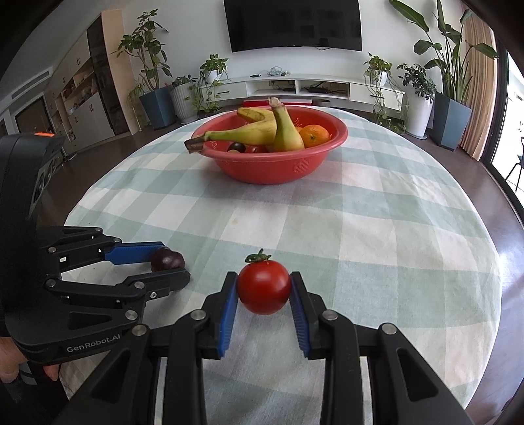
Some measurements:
**Question:** Can you work out the 3D position of the green calyx relative to the camera? Please use x right, y forward, z up and give the numbers in mm.
**Answer:** [-2, 114, -17]

